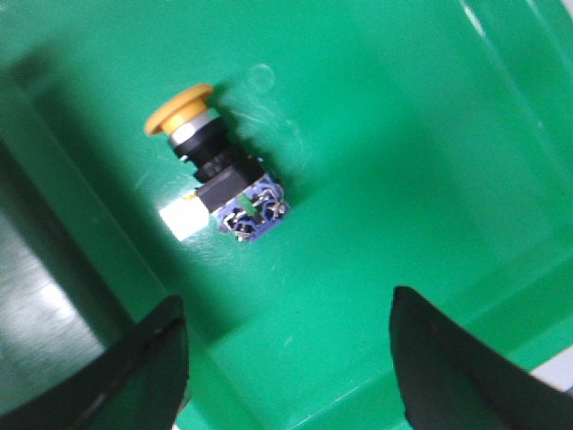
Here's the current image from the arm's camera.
sensor-to-spot at [263, 262] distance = 24 cm
straight-line distance the spot at [337, 372] to the spot at [263, 262] = 8 cm
the spot at [88, 150] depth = 24 cm
3D dist the spot at [272, 26] to the spot at [192, 303] = 15 cm
estimated depth of the spot at [381, 210] = 24 cm
range to the spot at [192, 303] = 24 cm
the spot at [381, 210] / the spot at [344, 245] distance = 3 cm
